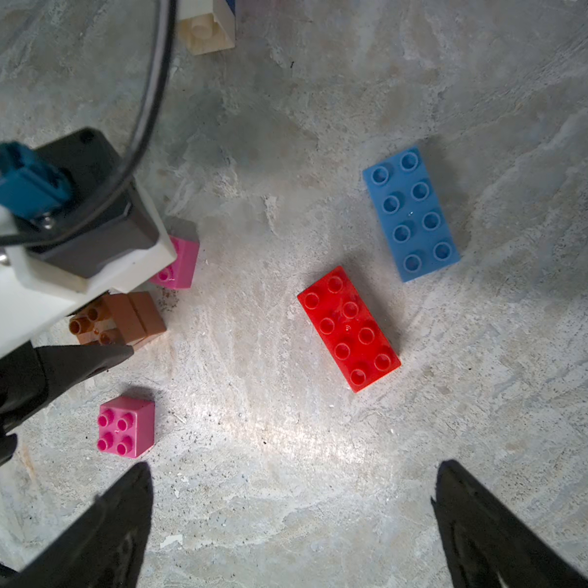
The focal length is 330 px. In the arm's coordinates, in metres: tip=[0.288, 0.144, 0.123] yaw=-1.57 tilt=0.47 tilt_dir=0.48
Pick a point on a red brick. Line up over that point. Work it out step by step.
Red brick: pixel (347, 327)
Spot straight below the gripper: (333, 365)
Error right in the picture ≈ 0.010 m
Error up in the picture ≈ 0.026 m
Picture right, in the arm's axes = (cos(yaw), sin(yaw)) = (cos(-1.57), sin(-1.57)) = (0.001, -1.000)
Picture up, in the arm's axes = (-sin(yaw), cos(yaw)) = (1.000, 0.001)
Move = error right × picture right + error up × picture up = 0.010 × (0.001, -1.000) + 0.026 × (1.000, 0.001) = (0.026, -0.010) m
Target = tip + move = (0.288, 0.144) + (0.026, -0.010) = (0.314, 0.134) m
Length of the move = √(0.026² + (-0.010)²) = 0.028 m
Lined up before moving (within 0.02 m)? 0.028 ≥ 0.02, so no
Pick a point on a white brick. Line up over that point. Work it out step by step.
White brick: pixel (207, 26)
Spot straight below the gripper: (333, 365)
Error right in the picture ≈ -0.076 m
Error up in the picture ≈ 0.191 m
Picture right, in the arm's axes = (cos(yaw), sin(yaw)) = (cos(-1.57), sin(-1.57)) = (0.001, -1.000)
Picture up, in the arm's axes = (-sin(yaw), cos(yaw)) = (1.000, 0.001)
Move = error right × picture right + error up × picture up = -0.076 × (0.001, -1.000) + 0.191 × (1.000, 0.001) = (0.191, 0.076) m
Target = tip + move = (0.288, 0.144) + (0.191, 0.076) = (0.479, 0.220) m
Length of the move = √(0.191² + 0.076²) = 0.206 m
Lined up before moving (within 0.02 m)? 0.206 ≥ 0.02, so no
